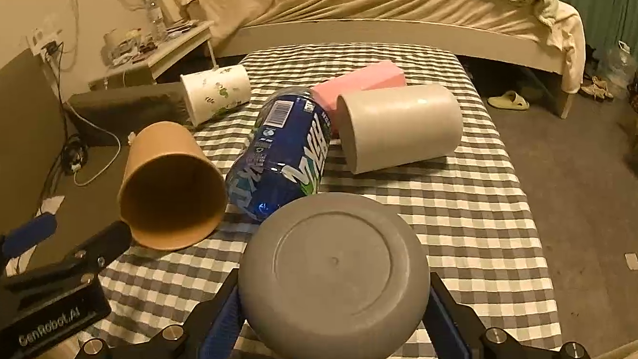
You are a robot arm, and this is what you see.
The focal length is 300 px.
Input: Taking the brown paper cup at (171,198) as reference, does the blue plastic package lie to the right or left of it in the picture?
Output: Right
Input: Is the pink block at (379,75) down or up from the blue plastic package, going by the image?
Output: Up
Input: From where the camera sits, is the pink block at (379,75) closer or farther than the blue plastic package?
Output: Farther
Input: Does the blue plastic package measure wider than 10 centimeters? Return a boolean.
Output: False
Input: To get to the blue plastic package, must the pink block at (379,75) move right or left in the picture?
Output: Left
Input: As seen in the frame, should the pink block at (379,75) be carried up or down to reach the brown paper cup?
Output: Down
